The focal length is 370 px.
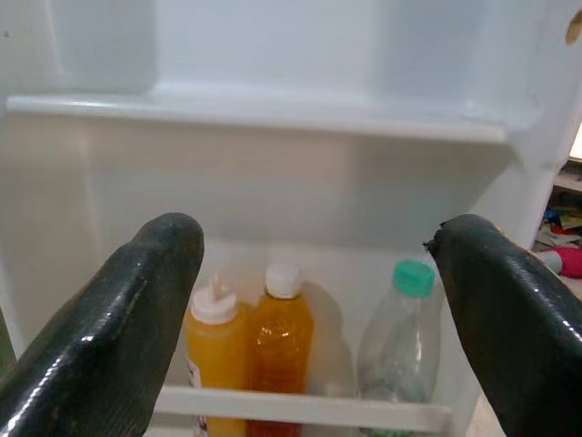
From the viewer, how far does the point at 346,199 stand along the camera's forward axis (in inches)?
10.99

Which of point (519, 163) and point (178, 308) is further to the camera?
point (519, 163)

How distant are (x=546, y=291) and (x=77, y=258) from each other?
31.3 centimetres

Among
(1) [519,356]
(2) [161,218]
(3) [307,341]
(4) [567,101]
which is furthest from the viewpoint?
(3) [307,341]

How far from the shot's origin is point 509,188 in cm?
21.6

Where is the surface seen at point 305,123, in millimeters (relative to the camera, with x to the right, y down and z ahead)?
(8, -51, 207)

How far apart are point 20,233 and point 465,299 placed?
27.4cm

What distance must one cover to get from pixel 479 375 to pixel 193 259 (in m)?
0.071

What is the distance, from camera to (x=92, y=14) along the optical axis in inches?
9.38

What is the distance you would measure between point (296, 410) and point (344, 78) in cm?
24.6

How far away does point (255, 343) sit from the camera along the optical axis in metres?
0.302

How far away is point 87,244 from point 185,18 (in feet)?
0.622

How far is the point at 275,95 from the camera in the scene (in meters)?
0.256

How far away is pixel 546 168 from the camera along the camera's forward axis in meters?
0.190

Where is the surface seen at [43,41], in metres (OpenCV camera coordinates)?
(-0.160, -0.112, 0.237)

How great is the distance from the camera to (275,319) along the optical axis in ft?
0.960

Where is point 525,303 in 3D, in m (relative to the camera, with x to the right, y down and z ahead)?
(0.041, 0.016, 0.065)

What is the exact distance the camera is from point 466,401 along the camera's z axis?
251mm

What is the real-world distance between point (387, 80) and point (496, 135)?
0.278 ft

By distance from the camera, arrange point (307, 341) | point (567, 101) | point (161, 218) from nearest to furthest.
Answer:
1. point (161, 218)
2. point (567, 101)
3. point (307, 341)

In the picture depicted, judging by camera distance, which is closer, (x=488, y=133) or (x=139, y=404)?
(x=139, y=404)

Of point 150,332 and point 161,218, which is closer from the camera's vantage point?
point 150,332

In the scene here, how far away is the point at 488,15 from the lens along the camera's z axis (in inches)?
8.79
